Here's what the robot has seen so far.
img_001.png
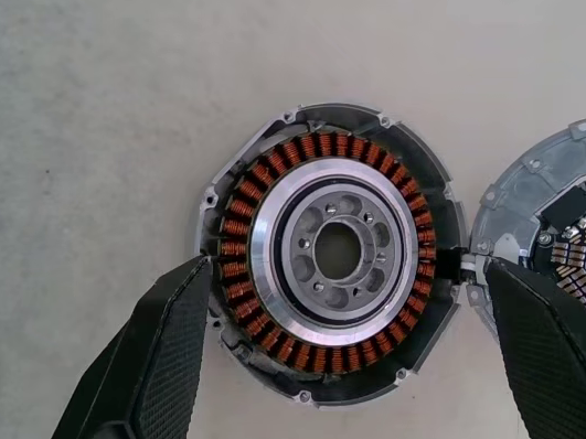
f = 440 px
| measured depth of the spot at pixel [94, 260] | 132mm |
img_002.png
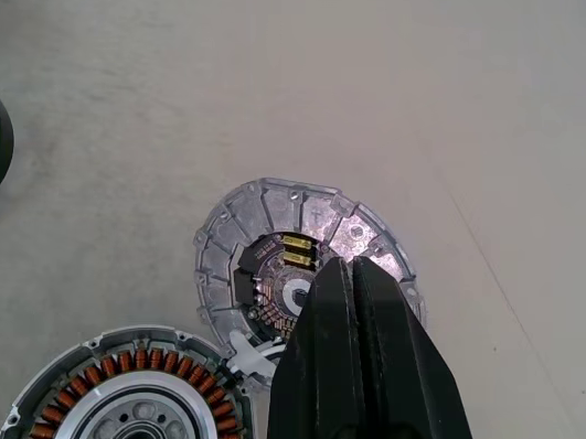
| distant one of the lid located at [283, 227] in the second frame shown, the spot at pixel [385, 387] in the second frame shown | the lid located at [283, 227] in the second frame shown |
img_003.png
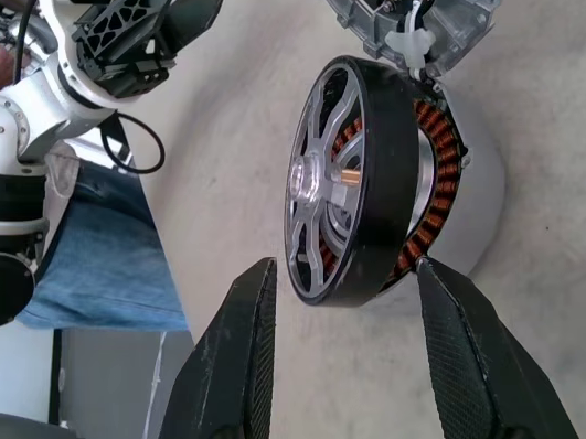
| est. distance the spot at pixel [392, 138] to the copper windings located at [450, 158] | 30mm |
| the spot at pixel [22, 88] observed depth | 334mm |
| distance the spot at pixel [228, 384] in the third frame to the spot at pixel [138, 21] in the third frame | 257mm |
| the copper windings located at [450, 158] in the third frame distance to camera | 138mm |
